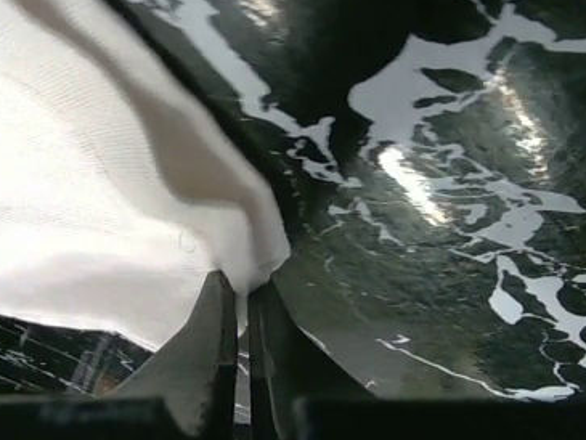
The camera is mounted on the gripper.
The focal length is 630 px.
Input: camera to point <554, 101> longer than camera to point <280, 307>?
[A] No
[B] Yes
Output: [A] No
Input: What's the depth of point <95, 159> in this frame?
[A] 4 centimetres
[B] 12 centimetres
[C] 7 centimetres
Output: [B] 12 centimetres
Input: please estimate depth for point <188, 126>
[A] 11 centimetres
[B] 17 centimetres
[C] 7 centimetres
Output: [A] 11 centimetres
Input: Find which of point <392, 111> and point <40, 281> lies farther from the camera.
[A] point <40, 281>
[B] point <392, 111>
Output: [A] point <40, 281>
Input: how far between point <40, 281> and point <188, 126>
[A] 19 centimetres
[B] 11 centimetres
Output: [B] 11 centimetres
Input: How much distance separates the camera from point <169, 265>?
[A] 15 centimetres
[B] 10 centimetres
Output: [A] 15 centimetres
